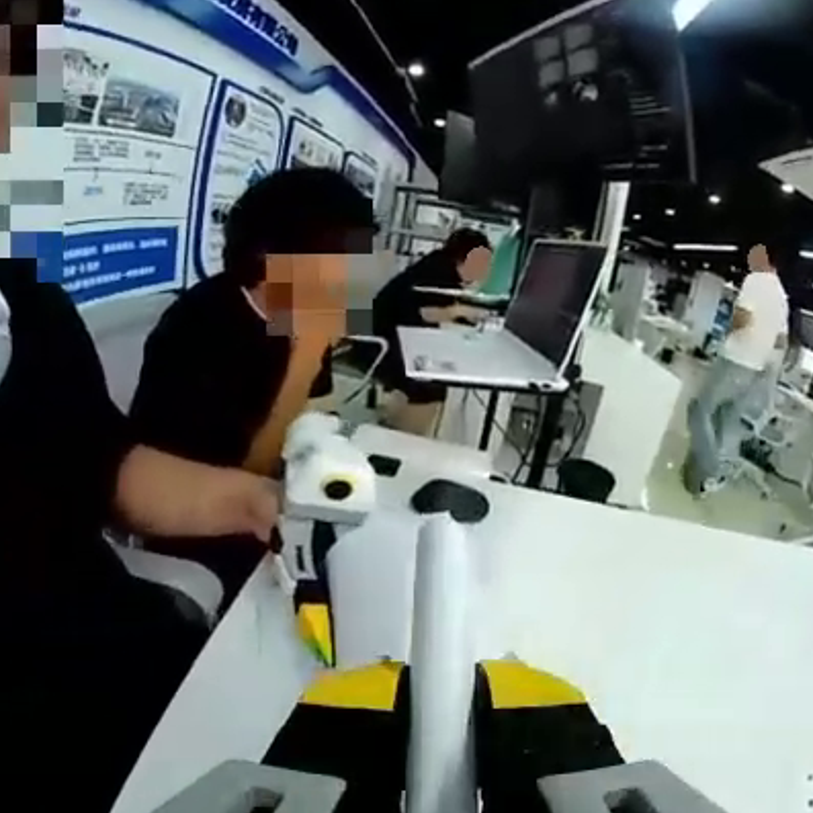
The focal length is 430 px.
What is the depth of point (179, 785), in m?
0.197
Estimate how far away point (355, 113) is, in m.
2.612
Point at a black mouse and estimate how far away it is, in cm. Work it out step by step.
Location: (441, 494)
Opposite edges: (415, 492), (487, 509)
Size in the image = √((487 − 415)² + (509 − 492)²) = 74 px
True size ≈ 9.7 cm
Distance from the camera = focal length × true size / size in the image = 430 × 9.7 / 74 = 56.4 cm
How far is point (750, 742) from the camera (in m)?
0.281
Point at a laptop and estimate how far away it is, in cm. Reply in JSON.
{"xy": [527, 355], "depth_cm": 78.0}
